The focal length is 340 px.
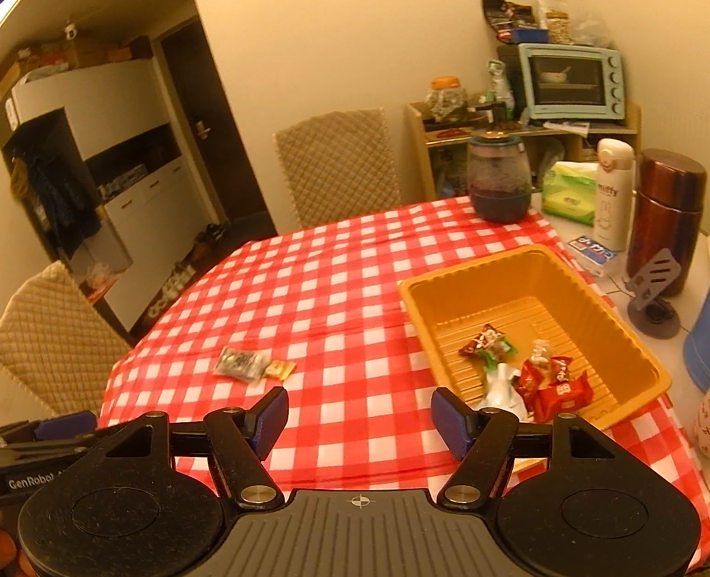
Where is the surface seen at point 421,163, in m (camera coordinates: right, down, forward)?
(0.243, -0.460, 1.203)

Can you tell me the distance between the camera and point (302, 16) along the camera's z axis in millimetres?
1113

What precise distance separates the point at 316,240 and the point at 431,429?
0.517m

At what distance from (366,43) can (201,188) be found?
2401 millimetres

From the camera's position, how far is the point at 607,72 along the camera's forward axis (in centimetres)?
85.2

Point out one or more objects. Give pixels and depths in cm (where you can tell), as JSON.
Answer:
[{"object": "small yellow candy", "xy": [280, 369], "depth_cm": 44.6}, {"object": "brown flask", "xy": [666, 217]}, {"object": "white bottle", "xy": [614, 194], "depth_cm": 41.9}, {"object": "orange tray", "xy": [477, 273], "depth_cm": 42.9}, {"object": "dark silver packet", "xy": [240, 361], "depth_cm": 45.7}, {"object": "dark glass jar", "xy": [499, 180]}]

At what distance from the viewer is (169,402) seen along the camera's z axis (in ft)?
1.487

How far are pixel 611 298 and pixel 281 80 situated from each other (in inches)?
56.56

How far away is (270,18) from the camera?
111.7 cm

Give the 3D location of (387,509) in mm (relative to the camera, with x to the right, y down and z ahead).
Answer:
(6, 38, 51)

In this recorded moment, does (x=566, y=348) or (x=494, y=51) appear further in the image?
(x=494, y=51)

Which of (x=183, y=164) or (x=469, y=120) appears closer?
(x=469, y=120)

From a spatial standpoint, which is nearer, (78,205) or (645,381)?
(645,381)

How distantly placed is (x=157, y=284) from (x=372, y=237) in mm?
2272

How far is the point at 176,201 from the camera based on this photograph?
270.0 cm

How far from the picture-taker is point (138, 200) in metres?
2.219

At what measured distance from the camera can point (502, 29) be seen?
3.207 feet

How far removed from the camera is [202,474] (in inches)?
13.17
